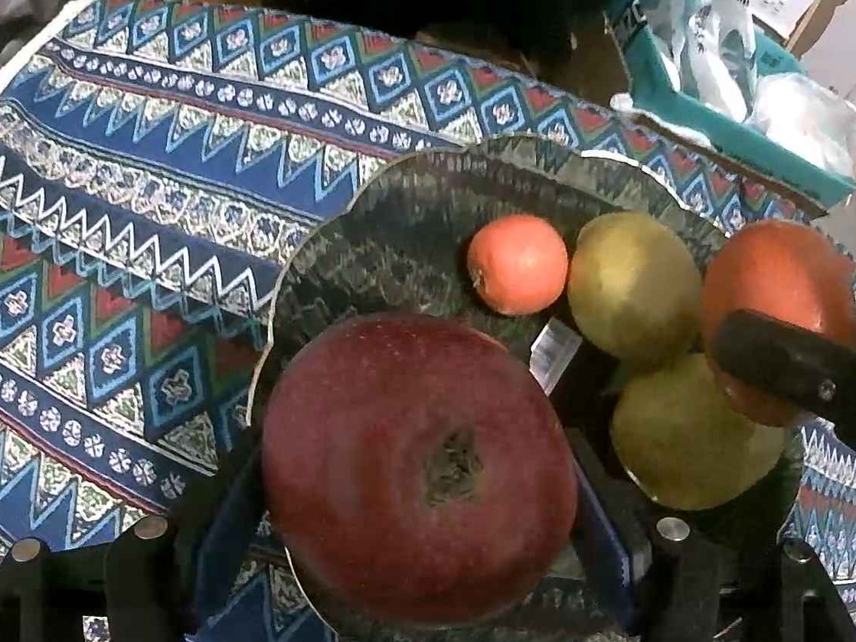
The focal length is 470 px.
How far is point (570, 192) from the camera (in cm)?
22.0
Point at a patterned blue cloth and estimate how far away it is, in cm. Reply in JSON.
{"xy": [92, 221], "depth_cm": 20.6}
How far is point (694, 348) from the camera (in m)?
0.176
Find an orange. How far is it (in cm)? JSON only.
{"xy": [779, 292], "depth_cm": 9.6}
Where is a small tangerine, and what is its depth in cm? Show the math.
Location: (515, 265)
Edges: (501, 216), (537, 312)
Size in the image = sqrt((537 - 501)**2 + (312 - 216)**2) = 103 px
True size ~ 4.4 cm
Depth = focal length * true size / size in the image = 470 * 4.4 / 103 = 20.1 cm
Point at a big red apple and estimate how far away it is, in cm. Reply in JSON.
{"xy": [420, 466], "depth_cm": 7.4}
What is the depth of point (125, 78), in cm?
23.6
